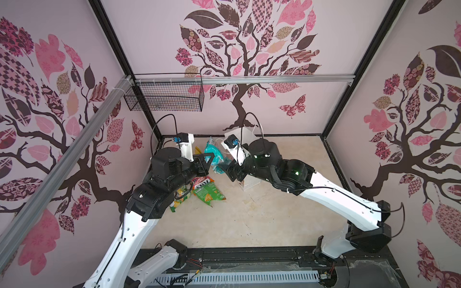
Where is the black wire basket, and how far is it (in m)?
(180, 93), 1.092 m
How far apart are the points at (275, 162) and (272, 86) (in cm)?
70.9
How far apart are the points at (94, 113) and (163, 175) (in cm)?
52.6
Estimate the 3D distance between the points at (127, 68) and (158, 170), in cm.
73.6
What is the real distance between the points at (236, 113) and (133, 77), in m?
0.603
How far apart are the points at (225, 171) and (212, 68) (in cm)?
63.7
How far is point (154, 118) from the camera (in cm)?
115.5
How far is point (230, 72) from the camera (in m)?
0.935
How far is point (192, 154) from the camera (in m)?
0.533
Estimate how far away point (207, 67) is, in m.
0.910
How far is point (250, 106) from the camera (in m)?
1.111
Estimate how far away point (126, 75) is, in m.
0.883
